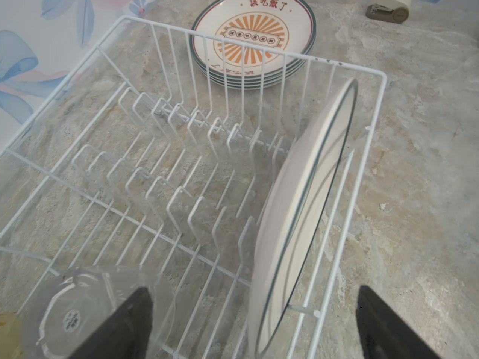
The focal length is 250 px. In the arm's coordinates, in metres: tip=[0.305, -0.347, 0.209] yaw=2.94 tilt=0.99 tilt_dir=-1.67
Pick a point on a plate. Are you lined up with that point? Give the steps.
Plate: pixel (300, 190)
Spot straight below the gripper: (260, 303)
Error right in the image ≈ 0.022 m
Error up in the image ≈ 0.040 m
Image right, in the arm's axes = (cos(yaw), sin(yaw)) = (cos(2.94), sin(2.94)) = (-0.980, 0.200)
Image up, in the arm's axes = (-sin(yaw), cos(yaw)) = (-0.200, -0.980)
Move = error right · image right + error up · image up = 0.022 · (-0.980, 0.200) + 0.040 · (-0.200, -0.980) = (-0.030, -0.035) m
New position = tip + move = (0.305, -0.347) + (-0.030, -0.035) = (0.275, -0.382) m
Distance to move = √((-0.030)² + (-0.035)²) = 0.046 m
Lined up (within 0.02 m)? 0.046 ≥ 0.02, so no
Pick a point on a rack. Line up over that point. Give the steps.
Rack: pixel (150, 150)
Spot straight below the gripper: (260, 303)
Error right in the image ≈ -0.177 m
Error up in the image ≈ 0.187 m
Image right, in the arm's axes = (cos(yaw), sin(yaw)) = (cos(2.94), sin(2.94)) = (-0.980, 0.200)
Image up, in the arm's axes = (-sin(yaw), cos(yaw)) = (-0.200, -0.980)
Move = error right · image right + error up · image up = -0.177 · (-0.980, 0.200) + 0.187 · (-0.200, -0.980) = (0.136, -0.219) m
New position = tip + move = (0.305, -0.347) + (0.136, -0.219) = (0.441, -0.566) m
Distance to move = √(0.136² + (-0.219)²) = 0.258 m
Lined up to begin with (within 0.02 m)? 0.258 ≥ 0.02, so no
